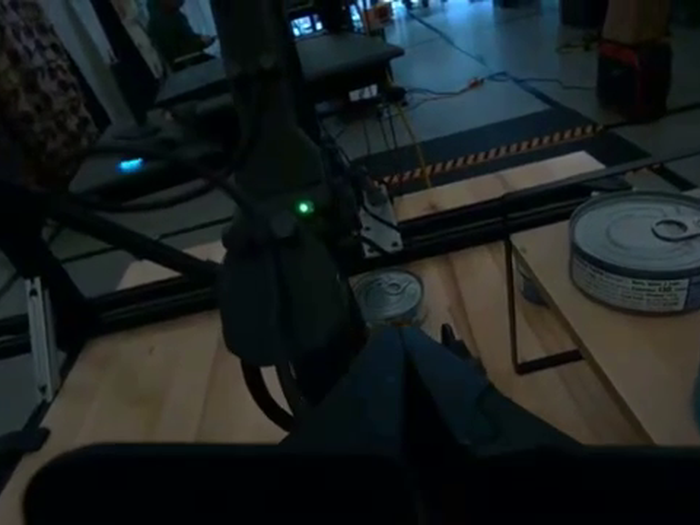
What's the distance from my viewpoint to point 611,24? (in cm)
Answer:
approx. 252.6 centimetres
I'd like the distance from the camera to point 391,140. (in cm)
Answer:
approx. 293.3 centimetres
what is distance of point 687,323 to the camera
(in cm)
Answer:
approx. 25.0 centimetres
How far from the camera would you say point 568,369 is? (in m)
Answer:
approx. 0.421 metres
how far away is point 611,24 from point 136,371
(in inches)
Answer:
approx. 115.7 inches
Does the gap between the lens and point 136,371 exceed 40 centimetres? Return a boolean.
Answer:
true
